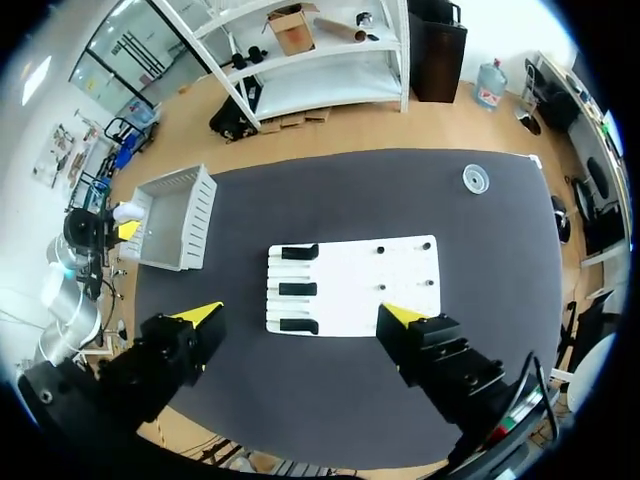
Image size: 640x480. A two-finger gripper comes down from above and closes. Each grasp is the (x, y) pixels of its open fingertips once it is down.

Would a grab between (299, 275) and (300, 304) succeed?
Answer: Yes

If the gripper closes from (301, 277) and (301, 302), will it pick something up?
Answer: Yes

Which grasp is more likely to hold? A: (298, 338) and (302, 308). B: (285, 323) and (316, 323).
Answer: A

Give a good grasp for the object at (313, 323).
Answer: [[301, 335], [303, 312]]

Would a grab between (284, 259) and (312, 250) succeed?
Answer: No

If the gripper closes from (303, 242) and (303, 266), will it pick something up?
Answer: Yes

